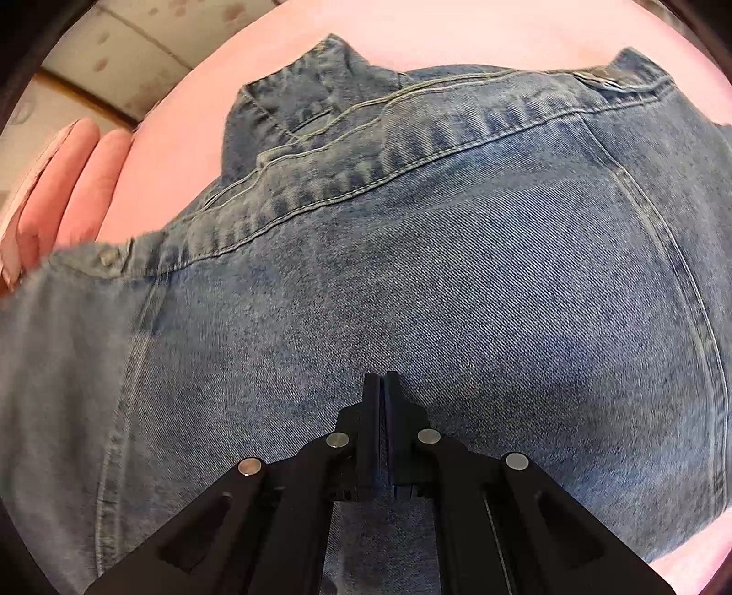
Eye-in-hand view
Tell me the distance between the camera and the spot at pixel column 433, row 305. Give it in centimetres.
13.6

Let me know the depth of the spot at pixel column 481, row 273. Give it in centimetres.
12.8

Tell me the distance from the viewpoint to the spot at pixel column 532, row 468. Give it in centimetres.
6.5

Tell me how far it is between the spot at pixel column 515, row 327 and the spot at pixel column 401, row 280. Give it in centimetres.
6.2

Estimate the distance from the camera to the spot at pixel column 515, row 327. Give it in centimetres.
11.9

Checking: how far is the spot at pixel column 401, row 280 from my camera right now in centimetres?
14.5

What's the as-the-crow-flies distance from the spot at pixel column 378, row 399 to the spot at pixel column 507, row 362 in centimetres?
6.1

